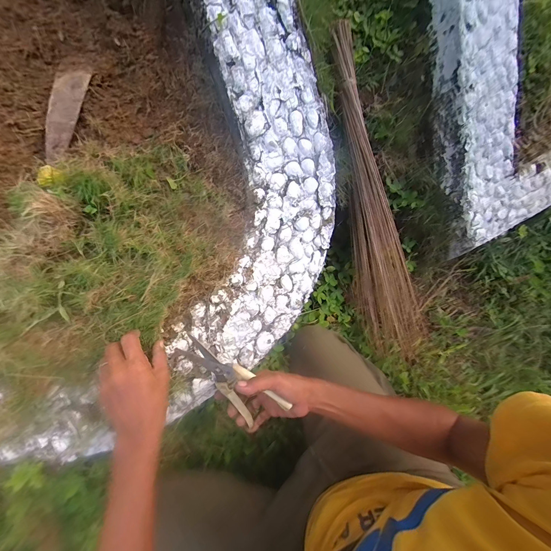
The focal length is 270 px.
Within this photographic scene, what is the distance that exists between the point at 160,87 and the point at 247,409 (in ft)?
1.870

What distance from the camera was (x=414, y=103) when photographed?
604mm

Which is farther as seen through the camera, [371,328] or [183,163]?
[371,328]

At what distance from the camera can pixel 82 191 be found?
37.1 centimetres

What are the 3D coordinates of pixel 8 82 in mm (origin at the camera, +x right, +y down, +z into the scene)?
(-421, -305, 430)

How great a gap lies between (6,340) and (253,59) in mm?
529

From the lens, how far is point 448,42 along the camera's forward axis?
54.4 centimetres

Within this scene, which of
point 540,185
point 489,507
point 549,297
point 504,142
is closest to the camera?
point 489,507

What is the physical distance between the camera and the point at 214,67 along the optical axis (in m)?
0.442

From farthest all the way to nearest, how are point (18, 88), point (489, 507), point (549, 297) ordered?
point (549, 297), point (18, 88), point (489, 507)

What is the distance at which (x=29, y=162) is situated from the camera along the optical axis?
41.5 centimetres

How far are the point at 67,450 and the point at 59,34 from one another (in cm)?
66.7

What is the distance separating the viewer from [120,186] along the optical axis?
412 millimetres

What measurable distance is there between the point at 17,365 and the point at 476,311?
1095 mm

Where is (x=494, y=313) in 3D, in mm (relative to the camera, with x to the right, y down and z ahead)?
(713, 123, 888)

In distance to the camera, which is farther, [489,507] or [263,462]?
[263,462]

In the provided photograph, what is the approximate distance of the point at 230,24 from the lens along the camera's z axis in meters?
0.418

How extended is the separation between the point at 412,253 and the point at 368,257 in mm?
203

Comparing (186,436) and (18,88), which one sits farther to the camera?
(186,436)

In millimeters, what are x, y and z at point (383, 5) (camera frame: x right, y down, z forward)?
(211, -528, 533)

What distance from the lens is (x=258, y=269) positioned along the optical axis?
1.556ft

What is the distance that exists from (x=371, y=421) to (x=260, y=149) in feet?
1.490

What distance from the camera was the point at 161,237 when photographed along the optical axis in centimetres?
41.2
